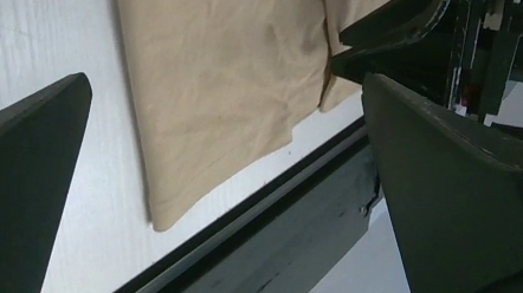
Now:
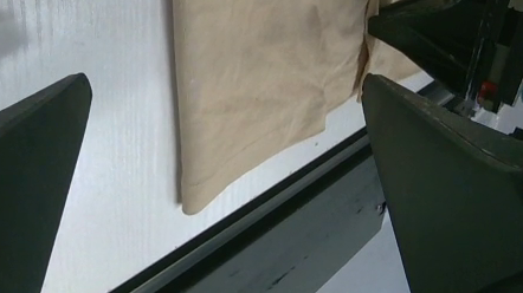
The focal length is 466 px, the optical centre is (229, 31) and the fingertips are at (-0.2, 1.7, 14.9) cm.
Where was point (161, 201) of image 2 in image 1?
[132, 221]
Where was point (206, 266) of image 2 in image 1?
[186, 279]
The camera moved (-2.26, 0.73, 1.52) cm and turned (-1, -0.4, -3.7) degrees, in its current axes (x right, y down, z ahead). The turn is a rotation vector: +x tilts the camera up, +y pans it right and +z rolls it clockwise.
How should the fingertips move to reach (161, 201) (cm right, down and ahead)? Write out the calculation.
Same point in image 1: (132, 221)
Lens distortion: small
With the camera's turn undone = (132, 221) rotated by (1, 0.4, 3.7) degrees = (124, 205)
Parallax in x = 124 - 161 = -37 px
Pixels from centre = 124 - 229 = -105 px
Depth = (focal length × move right - pixels from centre × move ahead) / parallax = (466 × (-2.26) - (-105) × 1.52) / (-37) = (-1053.16 - (-159.6)) / (-37) = -893.56 / (-37) = 24.2 cm
Right of the camera = (x - centre x) × depth / focal length = (161 - 229) × 24.2 / 466 = -3.5 cm
Down from the camera = (y - centre y) × depth / focal length = (201 - 31) × 24.2 / 466 = 8.8 cm
Offset = (right, down, depth) - fingertips = (-3.5, 8.8, 24.2) - (-0.2, 1.7, 14.9) = (-3.3, 7.1, 9.3) cm
Between the fingers? no
